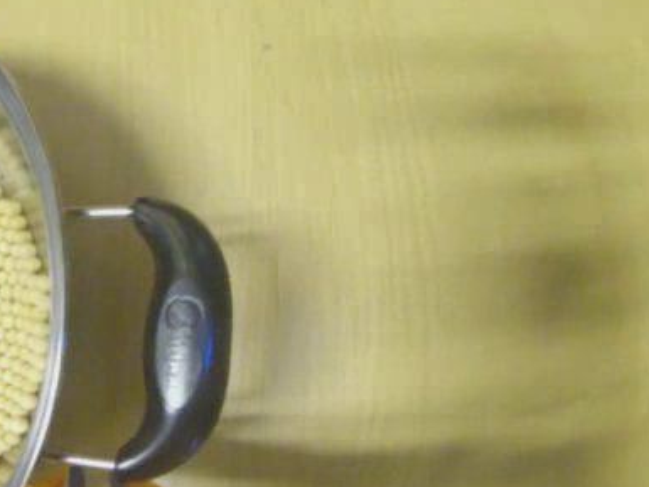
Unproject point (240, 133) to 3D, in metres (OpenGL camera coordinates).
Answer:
(-0.033, 0.051, -0.219)

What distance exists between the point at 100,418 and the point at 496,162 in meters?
0.200

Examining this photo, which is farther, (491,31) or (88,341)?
(491,31)

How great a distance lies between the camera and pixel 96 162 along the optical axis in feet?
0.685

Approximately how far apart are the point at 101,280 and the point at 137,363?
40 millimetres

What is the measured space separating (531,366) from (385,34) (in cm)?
17.2

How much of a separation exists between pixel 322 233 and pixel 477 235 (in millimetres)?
65

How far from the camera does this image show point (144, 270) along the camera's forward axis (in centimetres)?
20.1

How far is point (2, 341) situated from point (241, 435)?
0.104 meters

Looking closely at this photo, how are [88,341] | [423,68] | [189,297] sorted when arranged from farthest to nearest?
[423,68] → [88,341] → [189,297]

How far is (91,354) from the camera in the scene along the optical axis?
0.189 metres

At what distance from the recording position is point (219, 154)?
0.707 feet

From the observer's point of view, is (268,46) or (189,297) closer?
(189,297)

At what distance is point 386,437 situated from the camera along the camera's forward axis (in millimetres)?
193

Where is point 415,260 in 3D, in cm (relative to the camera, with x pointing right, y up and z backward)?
(3.6, -0.7, -21.1)

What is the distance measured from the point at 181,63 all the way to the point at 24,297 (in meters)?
0.136

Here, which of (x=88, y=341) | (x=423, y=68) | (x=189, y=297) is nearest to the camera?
(x=189, y=297)

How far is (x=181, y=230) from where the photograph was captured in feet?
0.426

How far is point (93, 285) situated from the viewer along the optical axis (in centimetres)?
19.7

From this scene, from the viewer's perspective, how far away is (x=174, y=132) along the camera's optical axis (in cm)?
21.6

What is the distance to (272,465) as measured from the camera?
0.186 meters

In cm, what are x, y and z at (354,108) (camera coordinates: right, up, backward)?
(1.6, 6.4, -22.7)

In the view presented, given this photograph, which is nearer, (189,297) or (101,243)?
(189,297)
